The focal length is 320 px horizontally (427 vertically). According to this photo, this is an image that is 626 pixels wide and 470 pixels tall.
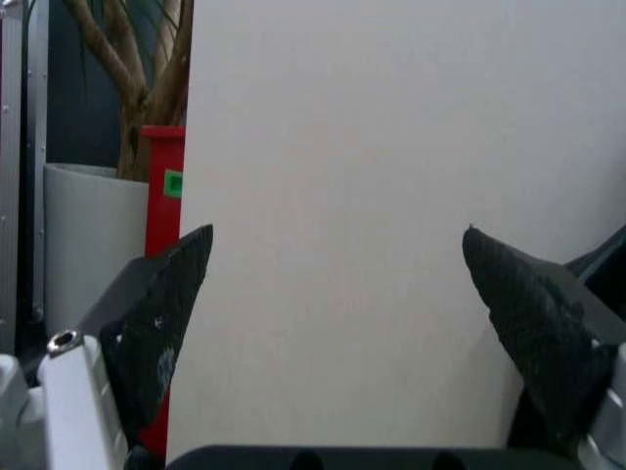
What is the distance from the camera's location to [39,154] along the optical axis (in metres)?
0.823

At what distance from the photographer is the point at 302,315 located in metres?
0.441

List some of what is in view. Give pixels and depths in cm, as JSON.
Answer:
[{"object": "white tub", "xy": [83, 246], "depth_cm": 81.4}]

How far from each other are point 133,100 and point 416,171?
0.891 m

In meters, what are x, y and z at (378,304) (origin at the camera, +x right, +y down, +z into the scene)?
(0.089, 0.067, 0.420)

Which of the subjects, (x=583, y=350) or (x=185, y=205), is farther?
(x=185, y=205)

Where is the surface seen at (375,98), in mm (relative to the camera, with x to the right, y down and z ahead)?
(83, -134, 408)

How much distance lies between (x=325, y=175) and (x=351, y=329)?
0.159m

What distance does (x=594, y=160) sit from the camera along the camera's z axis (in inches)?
14.44

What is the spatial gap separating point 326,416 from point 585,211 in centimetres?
37.6

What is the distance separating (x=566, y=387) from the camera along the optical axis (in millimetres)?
77

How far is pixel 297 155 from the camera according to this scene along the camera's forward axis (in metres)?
0.430

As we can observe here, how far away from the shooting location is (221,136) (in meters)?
0.449

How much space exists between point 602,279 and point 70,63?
47.22 inches

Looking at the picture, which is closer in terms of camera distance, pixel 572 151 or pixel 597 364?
pixel 597 364

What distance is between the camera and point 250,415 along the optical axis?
0.468m

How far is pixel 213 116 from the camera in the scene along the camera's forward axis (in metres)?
0.449

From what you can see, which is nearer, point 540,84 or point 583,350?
point 583,350
